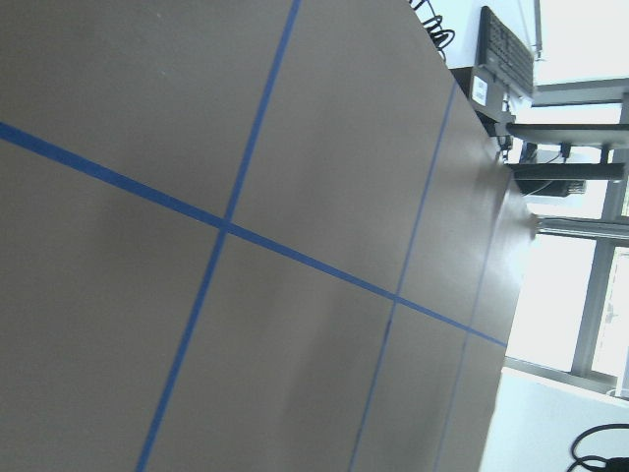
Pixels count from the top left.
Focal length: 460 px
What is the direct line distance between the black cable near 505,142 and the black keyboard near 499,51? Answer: About 232 millimeters
